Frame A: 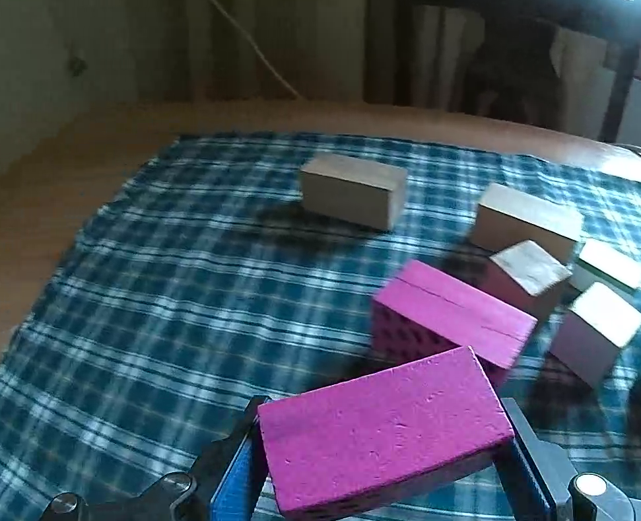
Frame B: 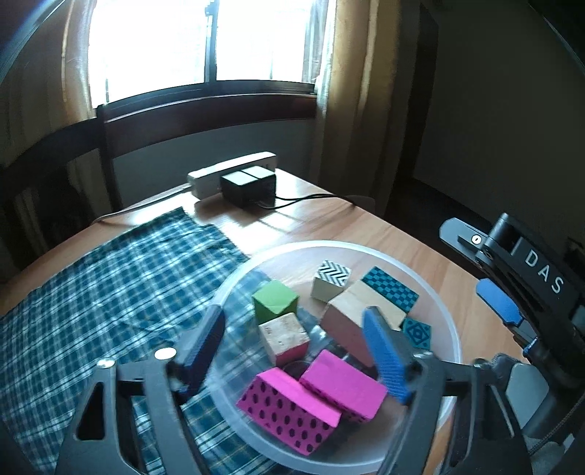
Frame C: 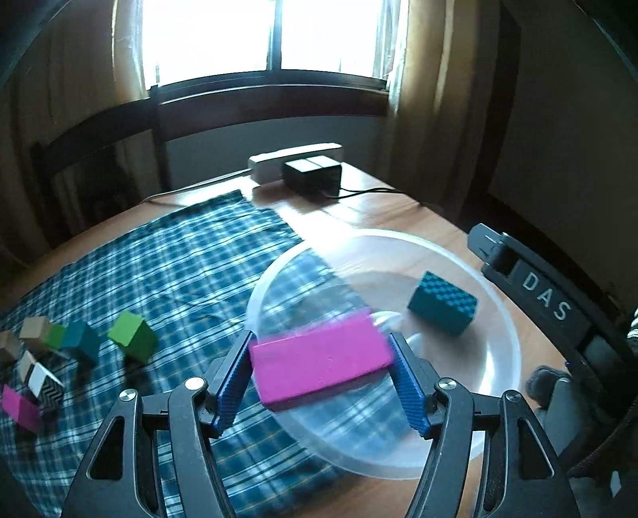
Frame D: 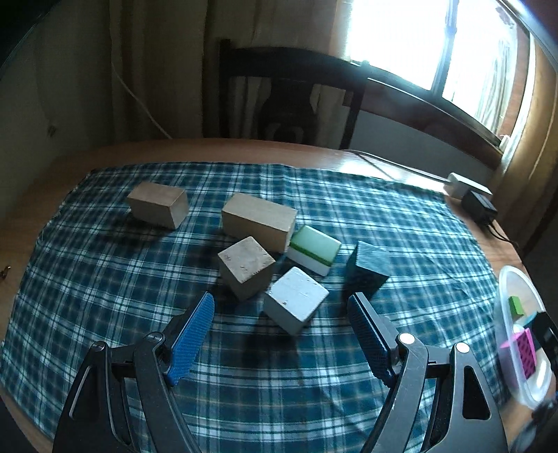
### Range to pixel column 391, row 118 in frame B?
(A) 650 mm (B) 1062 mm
(B) 1062 mm

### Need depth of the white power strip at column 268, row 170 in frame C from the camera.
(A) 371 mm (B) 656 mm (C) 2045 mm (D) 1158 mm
(A) 371 mm

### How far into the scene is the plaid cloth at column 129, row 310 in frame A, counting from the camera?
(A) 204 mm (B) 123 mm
(A) 204 mm

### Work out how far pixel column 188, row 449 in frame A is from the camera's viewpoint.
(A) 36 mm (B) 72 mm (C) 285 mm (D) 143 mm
(D) 143 mm

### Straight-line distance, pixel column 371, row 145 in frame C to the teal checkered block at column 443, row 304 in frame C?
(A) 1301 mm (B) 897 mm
(B) 897 mm

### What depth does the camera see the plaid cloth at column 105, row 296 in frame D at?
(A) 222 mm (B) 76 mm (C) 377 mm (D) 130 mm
(D) 130 mm

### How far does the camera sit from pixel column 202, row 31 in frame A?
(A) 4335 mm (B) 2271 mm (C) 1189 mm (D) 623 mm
(D) 623 mm

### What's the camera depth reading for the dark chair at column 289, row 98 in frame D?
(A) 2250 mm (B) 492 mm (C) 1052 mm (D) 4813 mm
(B) 492 mm

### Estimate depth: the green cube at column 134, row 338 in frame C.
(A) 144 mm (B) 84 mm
(A) 144 mm

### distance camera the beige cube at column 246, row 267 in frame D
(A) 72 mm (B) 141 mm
(B) 141 mm

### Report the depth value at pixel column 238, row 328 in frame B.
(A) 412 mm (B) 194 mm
(B) 194 mm

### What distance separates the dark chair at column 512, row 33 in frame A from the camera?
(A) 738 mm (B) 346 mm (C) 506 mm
(C) 506 mm

